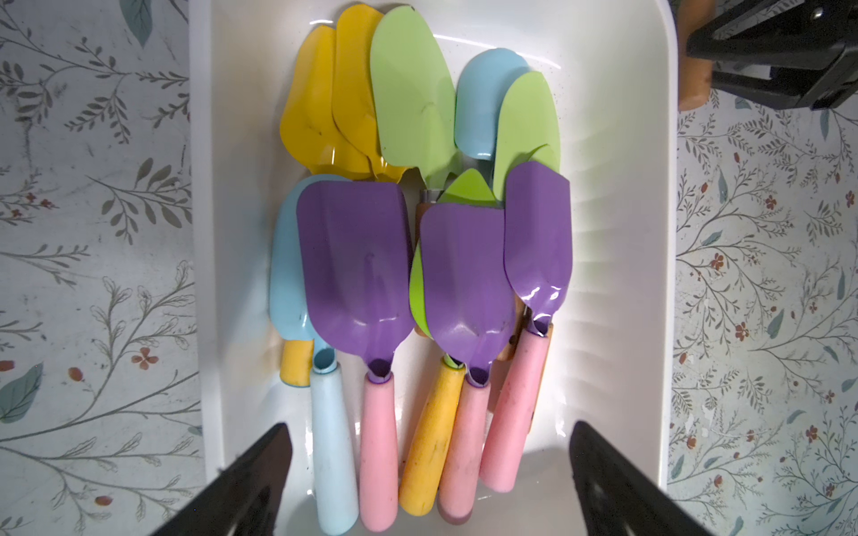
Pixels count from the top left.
Does the yellow blade seen at (317, 146) appear on the left or right relative to the tool tip? Answer in JSON. -> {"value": "left"}
Gripper vs the pink handle seen at (380, 447) in the camera picture: move up or move down to point straight at it? Answer in JSON. -> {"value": "down"}
For the pink handle seen at (380, 447), what's the left/right correction for the gripper, in cm? Answer in JSON. Positive means left. -> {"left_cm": 2.8}
how far is the yellow blade seen at (317, 146) in front of gripper along the direction its pointing
Give it in cm. Answer in JSON. -> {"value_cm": 11.3}
